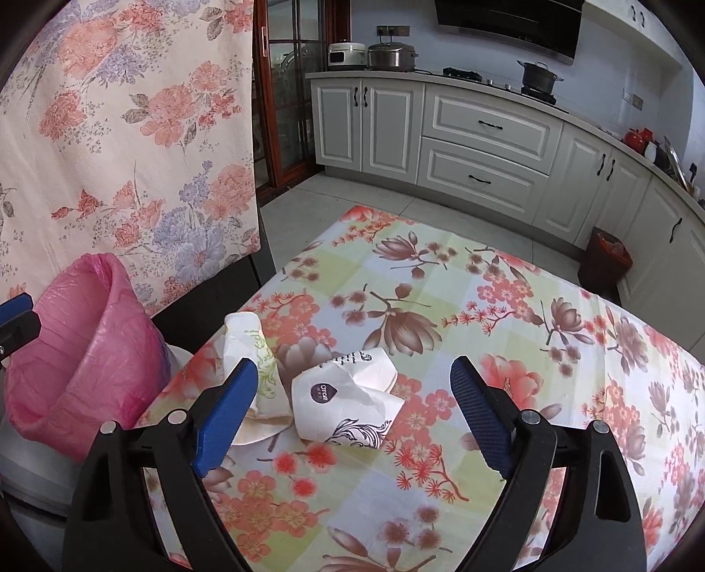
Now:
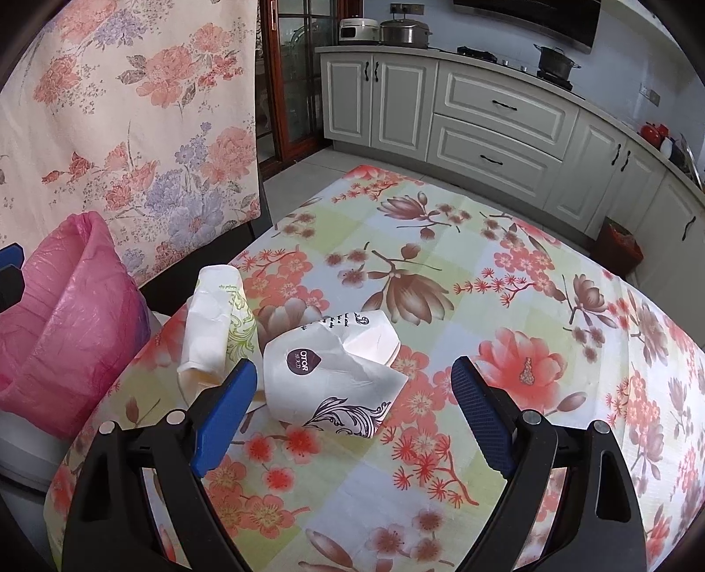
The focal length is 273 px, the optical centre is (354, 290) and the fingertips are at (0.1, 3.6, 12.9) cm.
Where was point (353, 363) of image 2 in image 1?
[362, 392]
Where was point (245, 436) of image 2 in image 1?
[272, 454]
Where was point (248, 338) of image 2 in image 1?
[270, 373]
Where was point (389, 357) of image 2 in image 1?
[388, 385]
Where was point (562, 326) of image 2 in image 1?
[539, 347]
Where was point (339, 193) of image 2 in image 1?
[338, 236]
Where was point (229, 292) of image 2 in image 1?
[253, 336]
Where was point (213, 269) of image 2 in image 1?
[237, 317]
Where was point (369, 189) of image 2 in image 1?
[365, 231]
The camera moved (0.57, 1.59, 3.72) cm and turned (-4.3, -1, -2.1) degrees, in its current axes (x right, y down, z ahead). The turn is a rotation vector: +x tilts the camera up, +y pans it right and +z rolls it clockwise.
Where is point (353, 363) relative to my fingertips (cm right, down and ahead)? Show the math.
Same point in image 1: (362, 392)
Lens distortion: small
Corrected for the turn = (362, 392) rotated by (4.3, 1, 2.1) degrees = (363, 370)
Shift in x = 363 - 353 = 10 px
Pixels from centre = 363 - 354 = 9 px
Depth = (focal length * move right - pixels from centre * move ahead) / shift = (273 * 0.57 - 9 * 3.72) / 10 = (155.61 - 33.48) / 10 = 122.13 / 10 = 12.2 cm
Right of the camera = (x - centre x) * depth / focal length = (353 - 354) * 12.2 / 273 = 0.0 cm
Down from the camera = (y - centre y) * depth / focal length = (363 - 290) * 12.2 / 273 = 3.3 cm
Offset = (right, down, depth) - fingertips = (0.0, 3.3, 12.2) - (0.1, 3.6, 12.9) = (-0.1, -0.3, -0.7) cm
Between the fingers? yes
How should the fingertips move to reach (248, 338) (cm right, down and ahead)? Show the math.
Same point in image 1: (270, 373)
Lens distortion: small
Corrected for the turn = (270, 373) rotated by (4.3, 1, 2.1) degrees = (274, 348)
Shift in x = 274 - 248 = 26 px
Pixels from centre = 274 - 354 = -80 px
Depth = (focal length * move right - pixels from centre * move ahead) / shift = (273 * 0.57 - (-80) * 3.72) / 26 = (155.61 - (-297.6)) / 26 = 453.21 / 26 = 17.4 cm
Right of the camera: about -7.3 cm
Down from the camera: about 3.3 cm
Offset = (right, down, depth) - fingertips = (-7.3, 3.3, 17.4) - (0.1, 3.6, 12.9) = (-7.4, -0.3, 4.5) cm
Between the fingers? no
